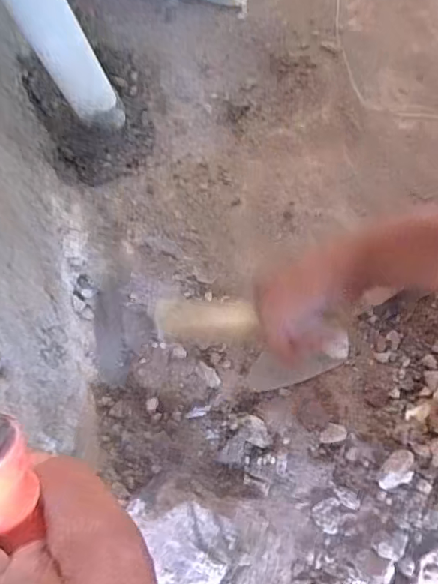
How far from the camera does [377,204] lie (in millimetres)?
678

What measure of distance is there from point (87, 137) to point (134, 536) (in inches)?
24.53

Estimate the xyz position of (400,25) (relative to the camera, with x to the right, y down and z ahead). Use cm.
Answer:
(28.3, -40.5, 76.7)

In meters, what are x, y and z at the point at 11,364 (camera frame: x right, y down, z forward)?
(-0.187, 0.070, 0.483)

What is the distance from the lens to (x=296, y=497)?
0.575 m

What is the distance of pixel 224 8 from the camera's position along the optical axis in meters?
0.822

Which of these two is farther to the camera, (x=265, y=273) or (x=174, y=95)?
(x=174, y=95)

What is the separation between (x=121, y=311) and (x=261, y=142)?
319 mm

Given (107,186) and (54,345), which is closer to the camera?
(54,345)

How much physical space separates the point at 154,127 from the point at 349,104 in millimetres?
287

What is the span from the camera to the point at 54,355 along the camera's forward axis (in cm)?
56.5

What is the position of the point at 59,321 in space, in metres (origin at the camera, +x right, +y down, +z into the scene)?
(-0.174, 0.037, 0.585)

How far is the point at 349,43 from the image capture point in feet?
2.529

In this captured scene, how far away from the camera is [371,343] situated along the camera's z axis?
0.633 meters

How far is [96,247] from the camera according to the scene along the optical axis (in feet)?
2.235

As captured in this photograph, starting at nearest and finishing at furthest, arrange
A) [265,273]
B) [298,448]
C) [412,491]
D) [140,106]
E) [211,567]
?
[211,567]
[412,491]
[298,448]
[265,273]
[140,106]

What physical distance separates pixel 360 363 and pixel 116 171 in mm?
425

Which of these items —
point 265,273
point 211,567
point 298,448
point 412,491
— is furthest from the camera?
point 265,273

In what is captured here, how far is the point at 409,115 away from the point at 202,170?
314 millimetres

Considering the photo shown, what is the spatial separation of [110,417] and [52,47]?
0.424 meters

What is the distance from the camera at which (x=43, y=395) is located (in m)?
0.520

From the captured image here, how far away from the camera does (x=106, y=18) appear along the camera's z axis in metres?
0.824

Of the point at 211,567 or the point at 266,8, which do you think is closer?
the point at 211,567
